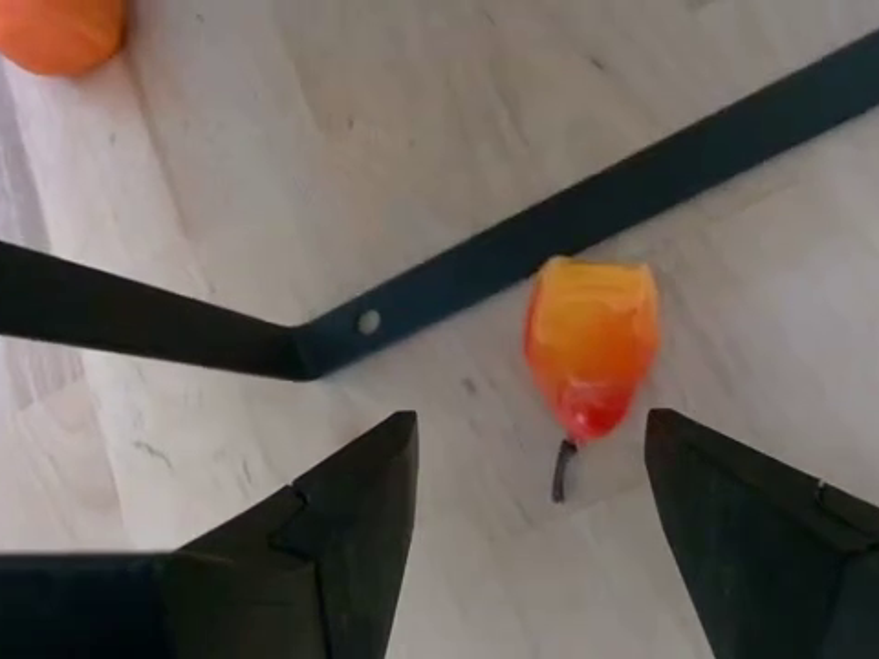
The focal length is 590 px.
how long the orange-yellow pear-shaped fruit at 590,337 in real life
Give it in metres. 0.035 metres end to end.
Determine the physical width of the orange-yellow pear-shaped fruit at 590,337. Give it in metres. About 0.024 metres, judging by the image.
